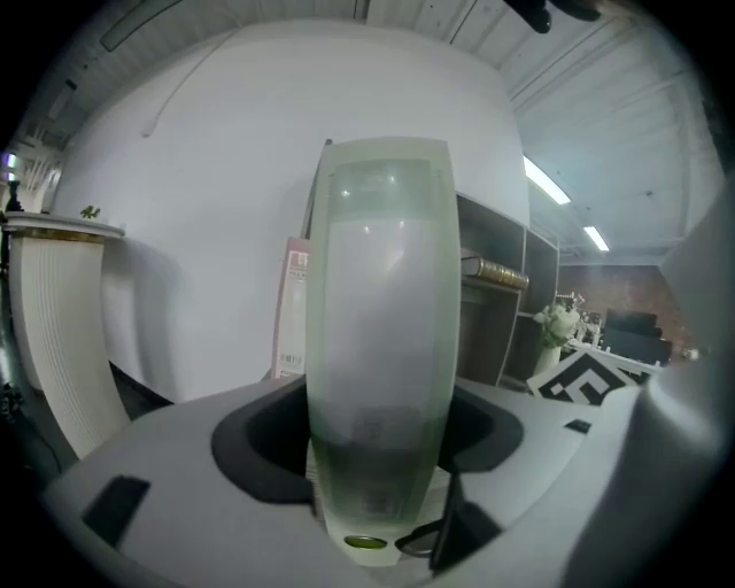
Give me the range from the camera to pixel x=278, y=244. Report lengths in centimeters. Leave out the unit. 44.6
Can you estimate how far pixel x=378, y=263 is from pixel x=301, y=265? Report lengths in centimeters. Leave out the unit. 16.5
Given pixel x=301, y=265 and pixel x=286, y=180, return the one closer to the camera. pixel x=301, y=265
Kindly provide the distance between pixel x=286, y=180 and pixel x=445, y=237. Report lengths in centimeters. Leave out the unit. 54.6
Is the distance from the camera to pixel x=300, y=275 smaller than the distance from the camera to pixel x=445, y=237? no
